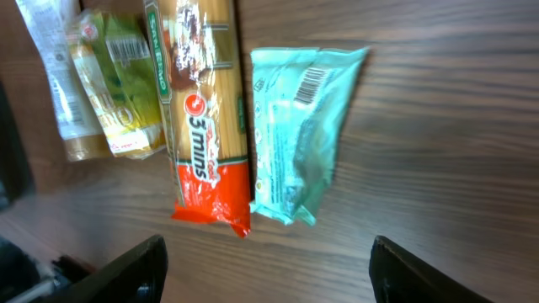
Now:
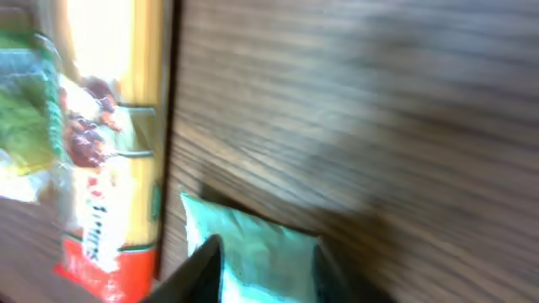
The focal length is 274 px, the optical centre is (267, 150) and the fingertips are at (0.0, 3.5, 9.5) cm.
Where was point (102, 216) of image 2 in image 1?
[203, 133]
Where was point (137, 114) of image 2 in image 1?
[216, 30]
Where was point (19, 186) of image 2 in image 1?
[141, 137]
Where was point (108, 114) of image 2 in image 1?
[197, 37]
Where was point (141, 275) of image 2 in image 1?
[239, 186]
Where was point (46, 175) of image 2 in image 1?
[156, 128]
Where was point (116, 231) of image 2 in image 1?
[215, 142]
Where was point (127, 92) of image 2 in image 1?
[207, 13]
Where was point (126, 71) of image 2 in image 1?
out of view
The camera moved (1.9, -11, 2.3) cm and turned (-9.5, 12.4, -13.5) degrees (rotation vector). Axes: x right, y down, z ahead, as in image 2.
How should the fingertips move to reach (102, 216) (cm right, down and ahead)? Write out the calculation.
Same point in image 1: (203, 133)
Lens distortion: small
Without the rotation = (203, 133) rotated by (9.5, -12.4, 13.5) degrees = (146, 60)
Shift in y = 60 − 216 = -156 px
Pixels from centre = 60 − 150 = -90 px
Depth = (focal length × move down − pixels from centre × move ahead) / shift = (274 × (-11) − (-90) × 2.3) / (-156) = (-3014 − (-207)) / (-156) = -2807 / (-156) = 18.0 cm
Right of the camera ≈ -11.0 cm
Down from the camera ≈ 4.4 cm
Offset = (right, down, depth) − fingertips = (-11.0, 4.4, 18.0) − (0.0, 3.5, 9.5) = (-11.0, 0.9, 8.5) cm
Would closing now pinch that exact spot? no
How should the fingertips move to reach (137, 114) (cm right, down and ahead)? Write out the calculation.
Same point in image 1: (216, 30)
Lens distortion: small
Without the rotation = (216, 30) rotated by (9.5, -12.4, 13.5) degrees = (184, -56)
Shift in y = -56 − 114 = -170 px
Pixels from centre = -56 − 150 = -206 px
Depth = (focal length × move down − pixels from centre × move ahead) / shift = (274 × (-11) − (-206) × 2.3) / (-170) = (-3014 − (-473.8)) / (-170) = -2540.2 / (-170) = 14.9 cm
Right of the camera = (x − centre x) × depth / focal length = (137 − 267) × 14.9 / 274 = -7.1 cm
Down from the camera = (y − centre y) × depth / focal length = (114 − 150) × 14.9 / 274 = -2.0 cm
Offset = (right, down, depth) − fingertips = (-7.1, -2.0, 14.9) − (0.0, 3.5, 9.5) = (-7.1, -5.5, 5.4) cm
Would closing now pinch that exact spot? no
